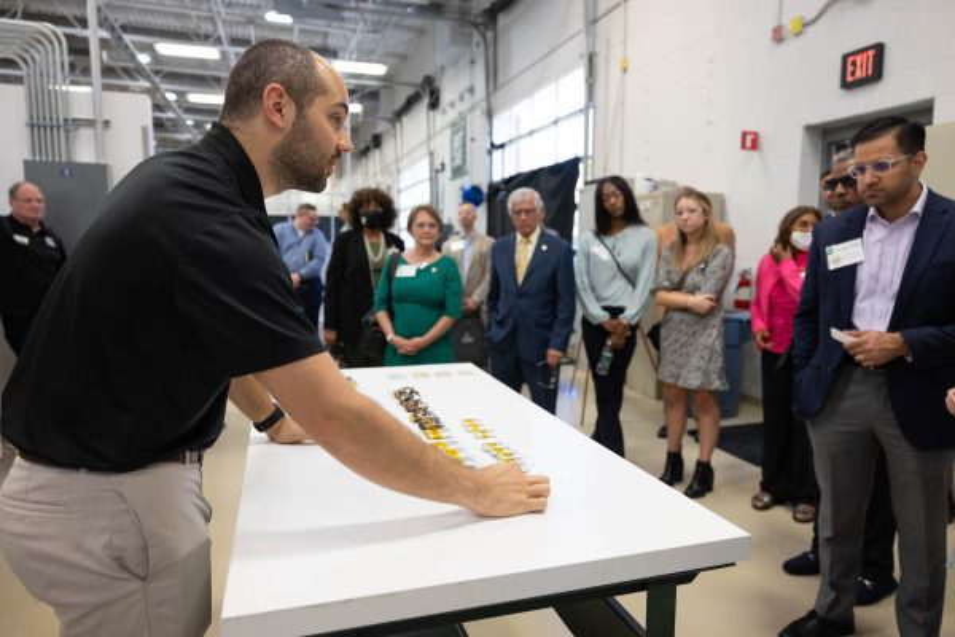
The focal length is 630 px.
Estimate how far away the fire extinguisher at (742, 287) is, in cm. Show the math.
Edges: (746, 268), (740, 309)
Physical size ≈ 27.5 cm
Size in the image = √((746 − 740)² + (309 − 268)²) = 41 px
Distance = focal length × physical size / size in the image = 630 × 27.5 / 41 = 422.6 cm
